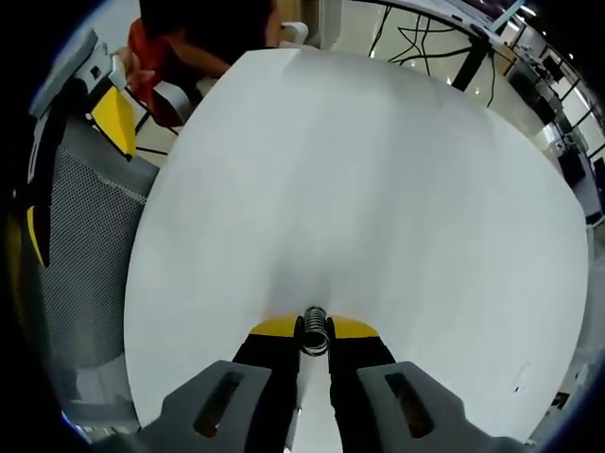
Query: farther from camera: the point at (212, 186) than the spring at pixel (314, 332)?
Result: yes
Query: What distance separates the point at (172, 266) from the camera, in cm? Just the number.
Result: 16.1
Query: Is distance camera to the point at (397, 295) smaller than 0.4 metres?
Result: yes
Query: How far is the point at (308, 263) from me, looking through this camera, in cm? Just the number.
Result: 15.9
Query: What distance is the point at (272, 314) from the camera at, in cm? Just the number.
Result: 15.0
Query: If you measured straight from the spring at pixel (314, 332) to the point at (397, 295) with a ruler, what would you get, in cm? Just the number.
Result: 8.9
